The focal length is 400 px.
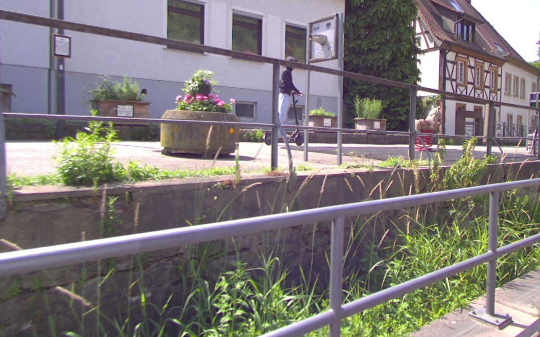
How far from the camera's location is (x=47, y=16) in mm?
2402

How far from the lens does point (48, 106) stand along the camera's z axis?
11868 mm

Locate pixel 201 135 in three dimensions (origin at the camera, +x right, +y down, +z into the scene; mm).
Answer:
(-798, -376, 4809)

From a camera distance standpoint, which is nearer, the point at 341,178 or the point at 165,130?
the point at 341,178

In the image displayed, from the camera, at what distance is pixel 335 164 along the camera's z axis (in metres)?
4.59

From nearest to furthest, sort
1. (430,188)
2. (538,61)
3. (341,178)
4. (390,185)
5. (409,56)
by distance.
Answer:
(341,178)
(390,185)
(430,188)
(409,56)
(538,61)

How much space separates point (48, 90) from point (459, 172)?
11491 mm

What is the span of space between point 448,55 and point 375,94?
6610 millimetres

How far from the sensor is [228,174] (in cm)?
327

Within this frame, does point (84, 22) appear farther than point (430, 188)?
No

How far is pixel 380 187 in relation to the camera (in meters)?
4.22

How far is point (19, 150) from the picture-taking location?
4936 millimetres

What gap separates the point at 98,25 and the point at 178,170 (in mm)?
1133

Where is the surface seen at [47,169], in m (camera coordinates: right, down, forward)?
(-1.48, 0.00, 2.79)

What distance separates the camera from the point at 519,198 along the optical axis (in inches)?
222

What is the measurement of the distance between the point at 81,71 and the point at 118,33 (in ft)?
35.5

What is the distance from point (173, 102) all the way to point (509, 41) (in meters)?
31.7

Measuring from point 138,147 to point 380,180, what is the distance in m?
3.54

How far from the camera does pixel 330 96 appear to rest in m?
18.1

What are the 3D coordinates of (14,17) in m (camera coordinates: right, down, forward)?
(-1.45, -0.83, 2.34)

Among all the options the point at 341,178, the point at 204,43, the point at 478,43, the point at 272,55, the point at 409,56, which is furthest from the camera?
the point at 478,43

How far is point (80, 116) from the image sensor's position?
102 inches

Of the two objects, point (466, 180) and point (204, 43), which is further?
point (466, 180)
